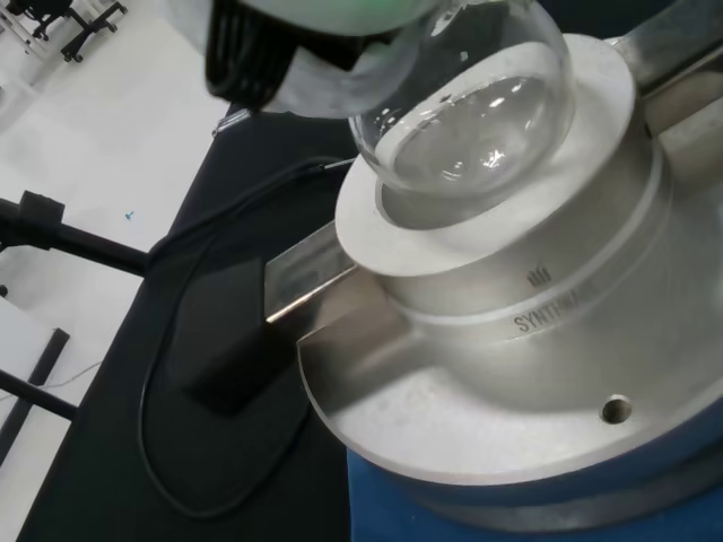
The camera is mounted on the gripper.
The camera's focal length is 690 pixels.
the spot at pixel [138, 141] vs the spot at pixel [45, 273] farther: the spot at pixel [138, 141]
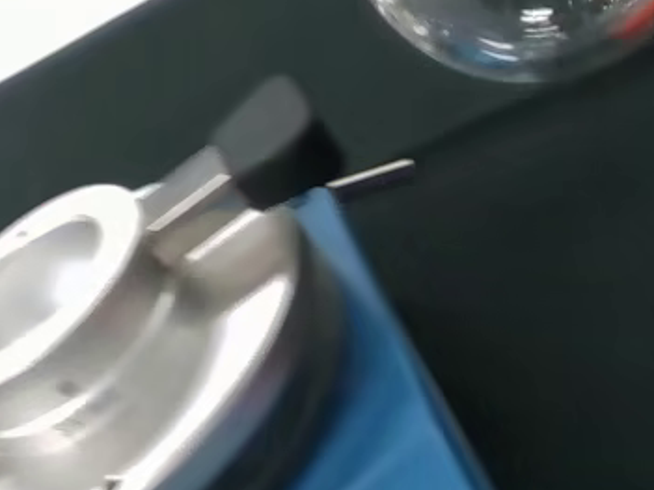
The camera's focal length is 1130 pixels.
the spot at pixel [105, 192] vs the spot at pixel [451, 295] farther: the spot at pixel [451, 295]
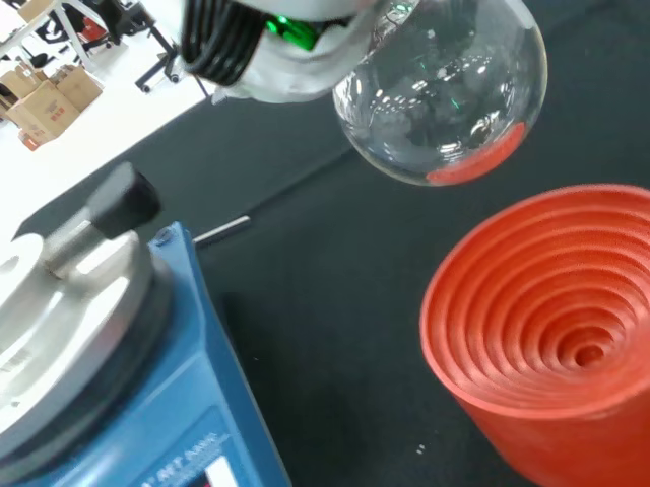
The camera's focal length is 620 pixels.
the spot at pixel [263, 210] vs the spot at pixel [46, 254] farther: the spot at pixel [263, 210]
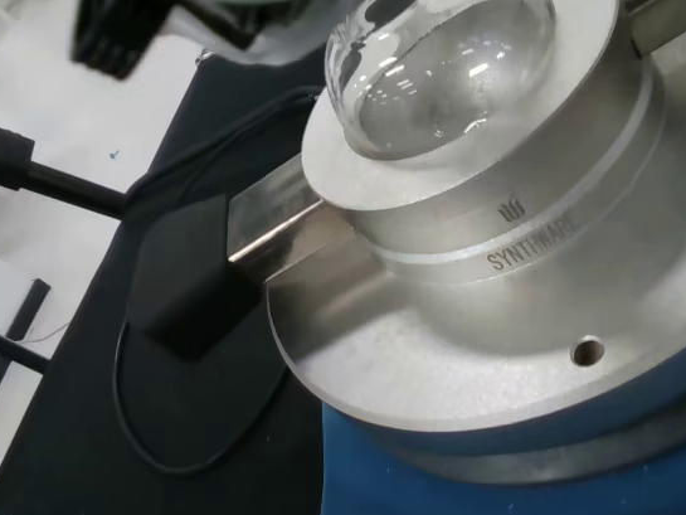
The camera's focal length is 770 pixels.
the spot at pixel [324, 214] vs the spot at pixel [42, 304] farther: the spot at pixel [42, 304]
